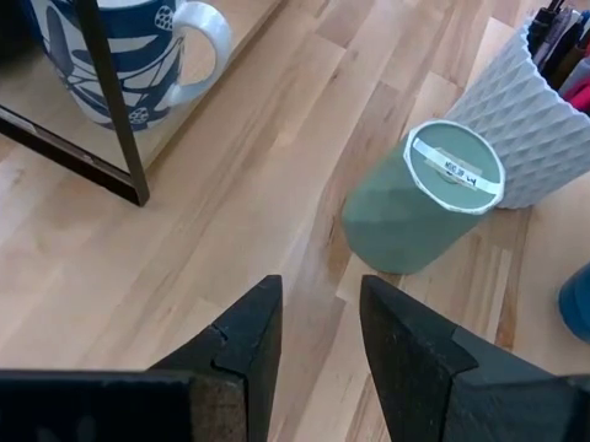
> Dragging the mouse pointer from the green mug at (430,190) to the blue mug at (146,23) in this image, which way would it move, right or left?
left
> If the green mug at (430,190) stays put and the blue mug at (146,23) is nudged so they separate, which way is the blue mug at (146,23) nudged, left or right, as the camera sees it?
left
